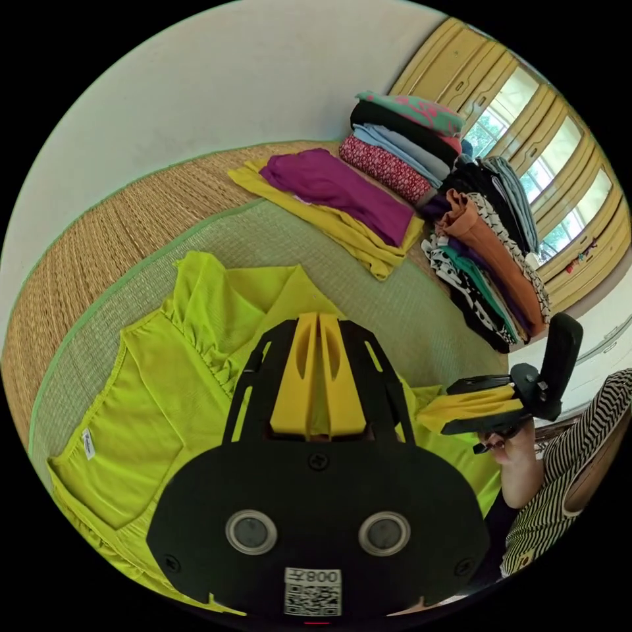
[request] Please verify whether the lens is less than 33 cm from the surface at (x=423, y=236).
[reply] Nope.
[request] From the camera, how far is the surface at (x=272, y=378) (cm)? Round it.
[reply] It's 8 cm away.
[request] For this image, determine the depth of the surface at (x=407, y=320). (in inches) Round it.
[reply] Depth: 10 in.
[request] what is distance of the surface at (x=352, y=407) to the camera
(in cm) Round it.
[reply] 7 cm.
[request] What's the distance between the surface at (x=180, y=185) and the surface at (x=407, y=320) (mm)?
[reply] Looks like 474 mm.
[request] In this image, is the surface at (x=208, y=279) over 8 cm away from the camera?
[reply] Yep.
